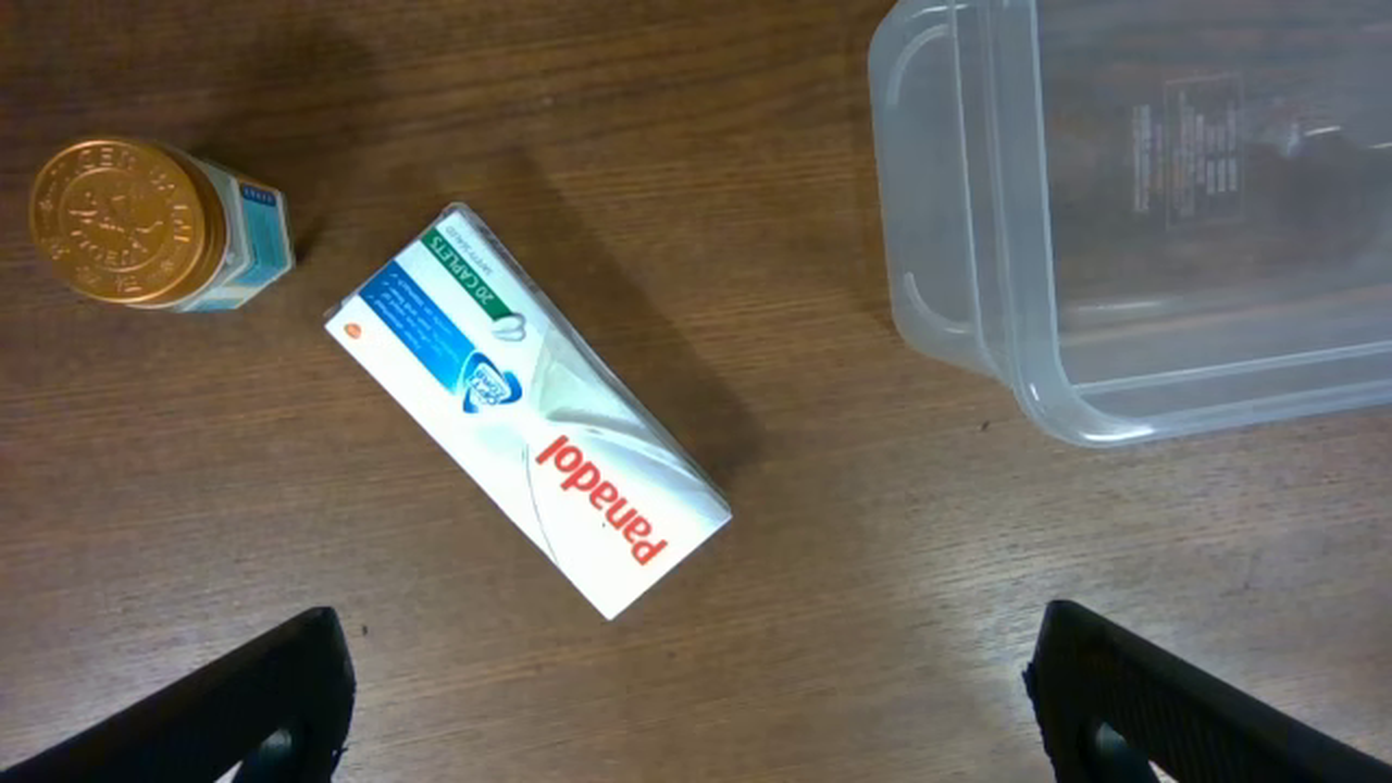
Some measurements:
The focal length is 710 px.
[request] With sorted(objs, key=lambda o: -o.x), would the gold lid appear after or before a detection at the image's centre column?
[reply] after
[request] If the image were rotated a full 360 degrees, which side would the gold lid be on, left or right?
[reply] left
